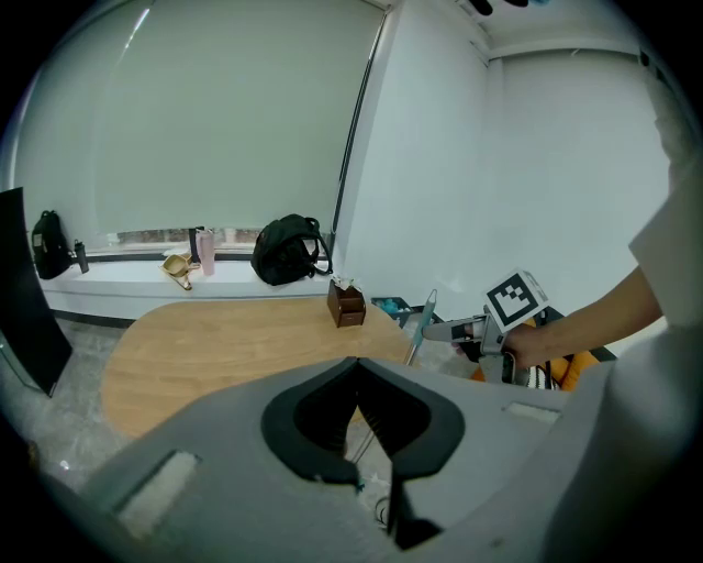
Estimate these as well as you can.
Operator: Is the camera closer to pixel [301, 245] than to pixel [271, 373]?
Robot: No
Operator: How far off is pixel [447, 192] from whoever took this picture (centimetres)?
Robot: 103.9 cm
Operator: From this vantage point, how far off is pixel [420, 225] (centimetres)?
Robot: 107.8 cm
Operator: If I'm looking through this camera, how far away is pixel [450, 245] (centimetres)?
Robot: 130.3 cm
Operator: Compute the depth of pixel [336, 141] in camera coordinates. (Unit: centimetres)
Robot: 83.4 cm
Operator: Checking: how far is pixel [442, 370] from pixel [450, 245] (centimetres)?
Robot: 99.9 cm
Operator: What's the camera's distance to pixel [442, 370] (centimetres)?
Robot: 99.5 cm
